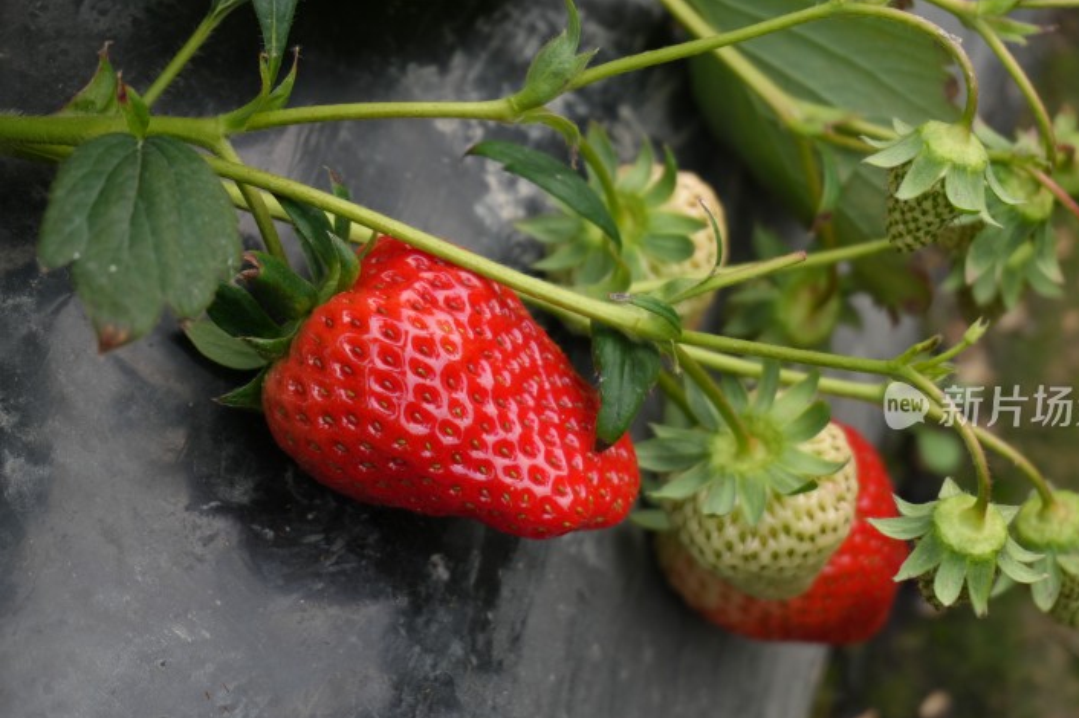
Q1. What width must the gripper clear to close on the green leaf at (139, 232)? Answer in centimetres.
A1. about 2.5 centimeters

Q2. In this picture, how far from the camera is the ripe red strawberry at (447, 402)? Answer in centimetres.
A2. about 29.9 centimeters

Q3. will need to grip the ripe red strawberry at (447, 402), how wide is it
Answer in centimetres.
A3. about 3.4 centimeters

